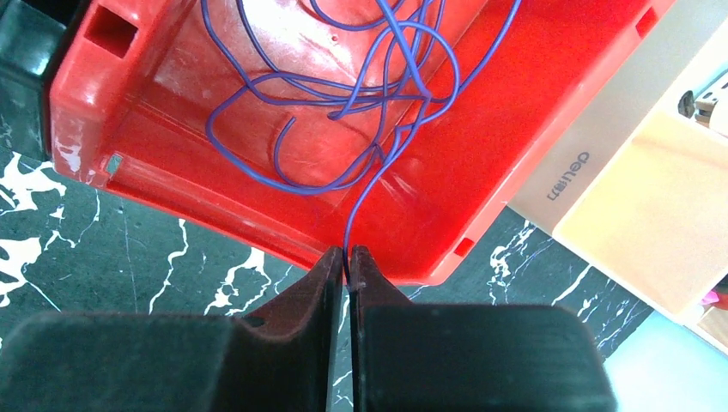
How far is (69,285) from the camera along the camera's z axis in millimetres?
168

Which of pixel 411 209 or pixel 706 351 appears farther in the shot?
pixel 706 351

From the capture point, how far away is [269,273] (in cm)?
20.1

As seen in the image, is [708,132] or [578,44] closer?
[578,44]

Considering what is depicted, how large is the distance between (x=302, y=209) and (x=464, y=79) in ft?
0.296

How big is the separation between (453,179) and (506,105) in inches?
1.25

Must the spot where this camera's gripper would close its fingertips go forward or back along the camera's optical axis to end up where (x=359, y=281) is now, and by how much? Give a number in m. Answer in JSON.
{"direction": "back", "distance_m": 0.049}

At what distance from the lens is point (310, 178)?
0.582 feet

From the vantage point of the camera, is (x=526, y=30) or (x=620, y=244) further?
(x=620, y=244)

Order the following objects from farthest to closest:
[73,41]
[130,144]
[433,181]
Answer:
[433,181] → [130,144] → [73,41]

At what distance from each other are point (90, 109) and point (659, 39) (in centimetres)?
25.1

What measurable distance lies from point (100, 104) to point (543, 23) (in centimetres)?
13.9

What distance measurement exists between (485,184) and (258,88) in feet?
0.320

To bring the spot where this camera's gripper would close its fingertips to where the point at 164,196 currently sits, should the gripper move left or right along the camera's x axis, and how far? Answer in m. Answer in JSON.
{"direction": "left", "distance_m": 0.060}

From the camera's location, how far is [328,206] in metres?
0.183

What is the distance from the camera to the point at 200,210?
0.437ft

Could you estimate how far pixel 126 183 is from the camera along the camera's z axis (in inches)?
4.65

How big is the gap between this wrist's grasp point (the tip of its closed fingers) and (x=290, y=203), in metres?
0.038

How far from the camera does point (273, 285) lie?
20.6 cm

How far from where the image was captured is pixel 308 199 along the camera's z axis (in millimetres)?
179

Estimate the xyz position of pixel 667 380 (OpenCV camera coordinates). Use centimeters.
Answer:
(31.8, 18.0, 38.7)

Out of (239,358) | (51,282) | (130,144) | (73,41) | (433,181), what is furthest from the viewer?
(51,282)

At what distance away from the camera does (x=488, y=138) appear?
0.431 feet

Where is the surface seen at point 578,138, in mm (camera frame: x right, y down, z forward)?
(121, -40, 209)

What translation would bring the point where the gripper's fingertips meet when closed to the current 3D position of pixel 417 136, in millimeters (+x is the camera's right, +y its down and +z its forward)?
(31, -49, 12)

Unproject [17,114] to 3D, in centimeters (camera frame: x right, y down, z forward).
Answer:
(-7.5, -2.0, 7.9)

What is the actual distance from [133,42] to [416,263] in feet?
0.344
